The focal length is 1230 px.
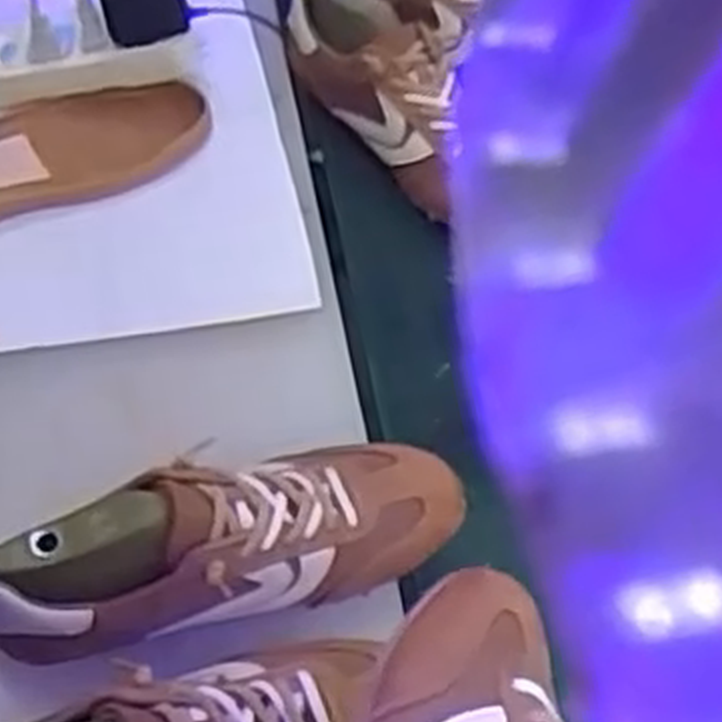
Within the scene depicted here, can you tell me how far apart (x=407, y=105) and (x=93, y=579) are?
1.490 feet

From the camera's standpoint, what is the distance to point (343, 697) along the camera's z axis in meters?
0.601

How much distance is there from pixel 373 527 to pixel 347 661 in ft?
0.251

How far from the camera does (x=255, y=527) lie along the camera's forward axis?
2.040 feet

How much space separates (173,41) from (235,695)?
1.580 ft

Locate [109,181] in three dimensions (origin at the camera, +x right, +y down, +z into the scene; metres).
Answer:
(-0.177, -0.126, 0.859)

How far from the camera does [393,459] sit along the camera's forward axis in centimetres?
69.0

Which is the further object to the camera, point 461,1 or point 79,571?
point 461,1

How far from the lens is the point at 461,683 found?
44.9 cm

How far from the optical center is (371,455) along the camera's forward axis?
69.1 cm

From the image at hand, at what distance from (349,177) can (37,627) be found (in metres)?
0.509

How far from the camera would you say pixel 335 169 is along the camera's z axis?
1005mm

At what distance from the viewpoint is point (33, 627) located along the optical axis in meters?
0.604

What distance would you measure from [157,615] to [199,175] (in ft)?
1.206

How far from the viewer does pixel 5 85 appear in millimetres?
886

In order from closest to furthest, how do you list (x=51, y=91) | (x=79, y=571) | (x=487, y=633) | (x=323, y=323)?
(x=487, y=633) → (x=79, y=571) → (x=323, y=323) → (x=51, y=91)

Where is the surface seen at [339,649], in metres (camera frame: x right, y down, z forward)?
(-0.011, 0.147, 0.622)

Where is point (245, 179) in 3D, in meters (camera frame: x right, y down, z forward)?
(-0.083, -0.128, 0.882)

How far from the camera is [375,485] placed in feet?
2.219

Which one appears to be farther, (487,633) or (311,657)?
(311,657)

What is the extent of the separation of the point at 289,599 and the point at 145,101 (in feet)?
1.377

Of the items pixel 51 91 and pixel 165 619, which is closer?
pixel 165 619

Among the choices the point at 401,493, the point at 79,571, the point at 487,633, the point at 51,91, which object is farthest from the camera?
the point at 51,91
